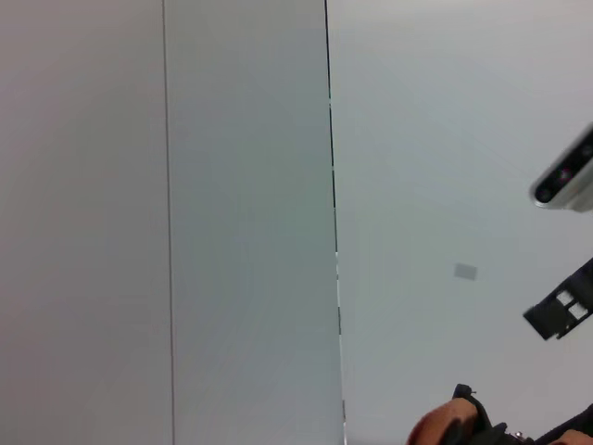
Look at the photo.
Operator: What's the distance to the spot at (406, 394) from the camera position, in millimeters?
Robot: 863
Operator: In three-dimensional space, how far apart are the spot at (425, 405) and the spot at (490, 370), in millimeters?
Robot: 110
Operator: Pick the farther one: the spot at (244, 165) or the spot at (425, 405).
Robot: spot at (425, 405)
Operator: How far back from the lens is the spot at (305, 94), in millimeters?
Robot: 857
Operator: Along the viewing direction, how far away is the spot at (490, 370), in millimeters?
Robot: 813
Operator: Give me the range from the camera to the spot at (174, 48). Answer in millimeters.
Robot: 590
